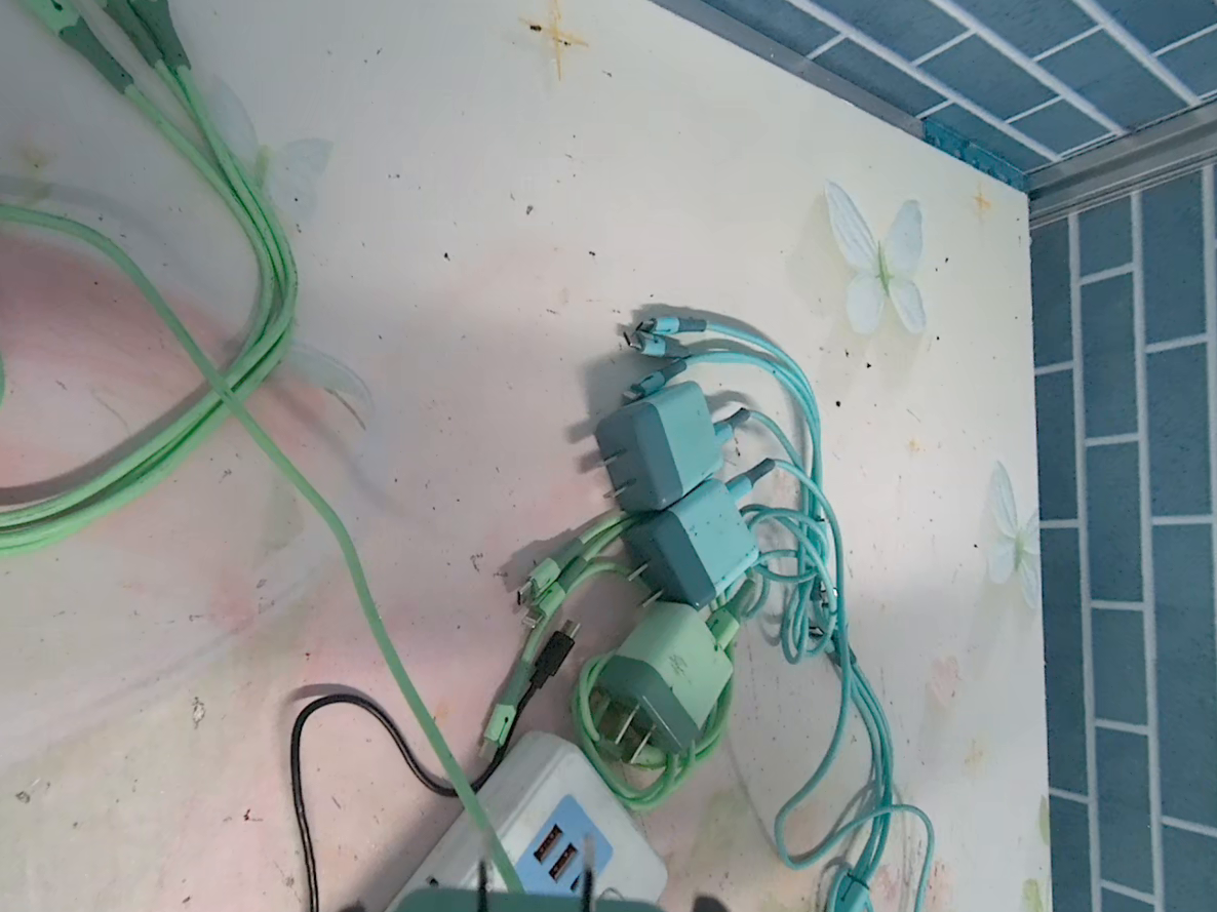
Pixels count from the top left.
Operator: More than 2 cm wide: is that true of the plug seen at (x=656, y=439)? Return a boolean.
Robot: true
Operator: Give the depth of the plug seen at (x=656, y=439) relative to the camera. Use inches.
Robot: About 11.4 in from the camera.
